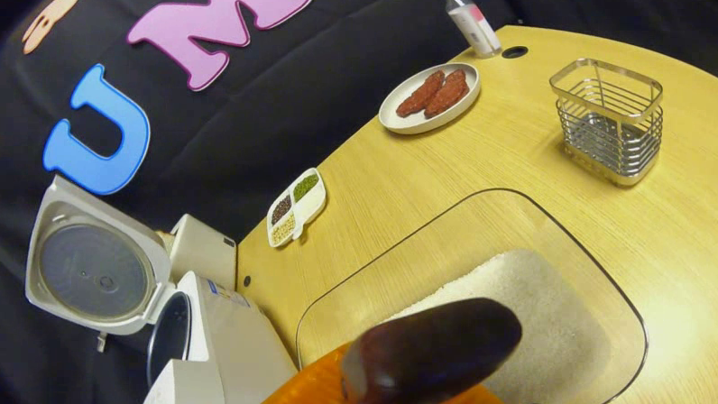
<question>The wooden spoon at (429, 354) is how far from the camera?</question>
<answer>The wooden spoon at (429, 354) sits about 6.8 centimeters away.</answer>
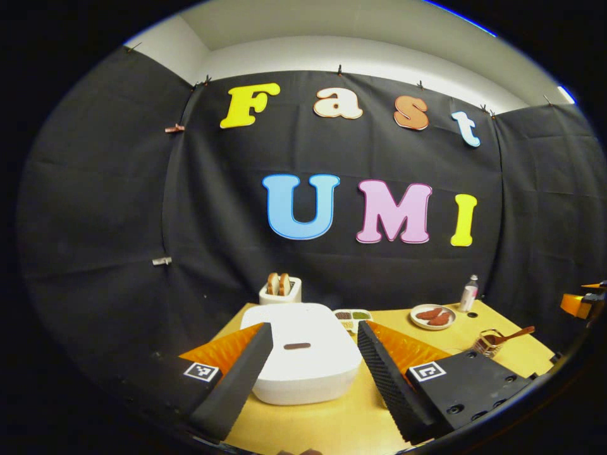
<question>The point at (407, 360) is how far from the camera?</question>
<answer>The point at (407, 360) sits about 7.1 centimeters away.</answer>
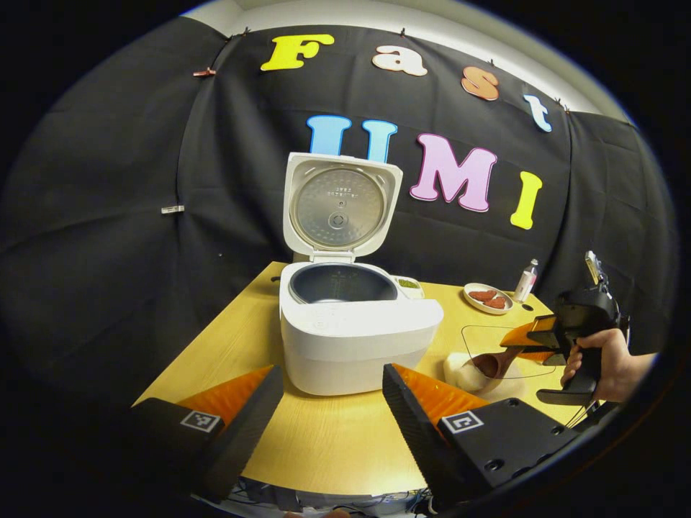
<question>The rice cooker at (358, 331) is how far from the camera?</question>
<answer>The rice cooker at (358, 331) sits about 25.4 centimeters away.</answer>
